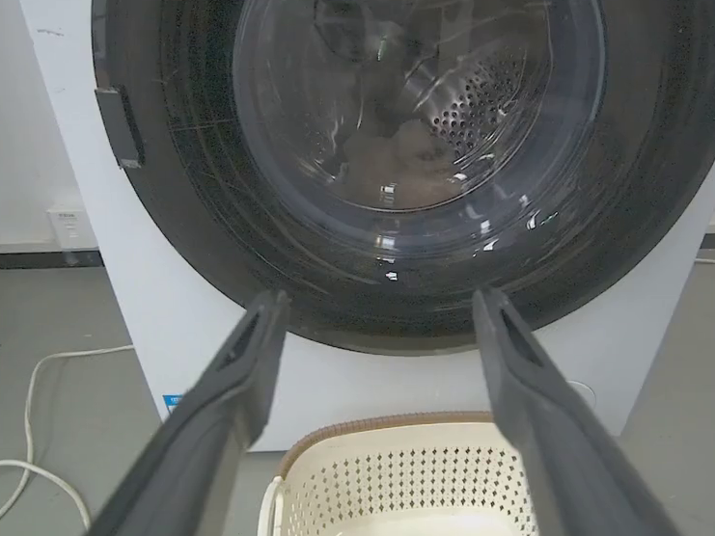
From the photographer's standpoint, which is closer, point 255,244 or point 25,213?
point 255,244

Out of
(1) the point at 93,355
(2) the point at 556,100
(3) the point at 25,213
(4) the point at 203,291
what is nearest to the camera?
(2) the point at 556,100

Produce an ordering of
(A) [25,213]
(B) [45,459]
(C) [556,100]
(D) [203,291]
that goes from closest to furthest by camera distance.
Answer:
(C) [556,100]
(D) [203,291]
(B) [45,459]
(A) [25,213]

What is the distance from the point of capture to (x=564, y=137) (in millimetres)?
413

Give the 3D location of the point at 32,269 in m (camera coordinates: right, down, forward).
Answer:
(-0.763, 0.004, 1.134)

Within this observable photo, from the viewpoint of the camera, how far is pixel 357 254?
0.46 meters

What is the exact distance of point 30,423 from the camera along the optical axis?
0.73 m

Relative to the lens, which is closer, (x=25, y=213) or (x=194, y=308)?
(x=194, y=308)

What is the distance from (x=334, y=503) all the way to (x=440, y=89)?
0.46m

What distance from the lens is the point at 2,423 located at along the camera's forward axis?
2.418 feet

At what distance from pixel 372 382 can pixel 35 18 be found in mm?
460

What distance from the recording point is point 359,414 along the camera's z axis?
1.918 ft

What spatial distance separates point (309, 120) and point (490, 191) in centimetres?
18.5

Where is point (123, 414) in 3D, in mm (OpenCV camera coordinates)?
(-358, 225, 737)

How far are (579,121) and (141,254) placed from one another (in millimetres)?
425

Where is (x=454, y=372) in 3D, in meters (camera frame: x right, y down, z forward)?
(0.115, 0.125, 0.551)

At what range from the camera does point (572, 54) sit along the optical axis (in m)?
0.38

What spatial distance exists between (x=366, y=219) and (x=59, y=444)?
581mm

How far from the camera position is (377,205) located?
472mm

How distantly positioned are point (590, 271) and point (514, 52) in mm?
203

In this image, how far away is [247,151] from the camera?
1.393 ft

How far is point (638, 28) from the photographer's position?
33.0 centimetres
